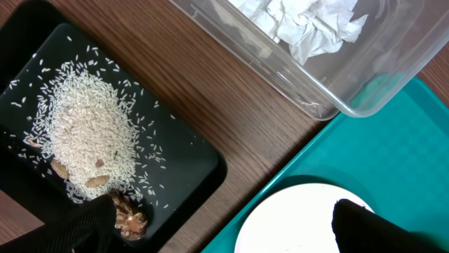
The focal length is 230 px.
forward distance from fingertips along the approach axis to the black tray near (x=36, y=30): 20.1 cm
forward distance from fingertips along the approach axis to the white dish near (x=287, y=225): 13.7 cm
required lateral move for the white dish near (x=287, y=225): right
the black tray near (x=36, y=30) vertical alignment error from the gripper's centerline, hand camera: 5.8 cm up
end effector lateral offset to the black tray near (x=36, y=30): 21.0 cm left
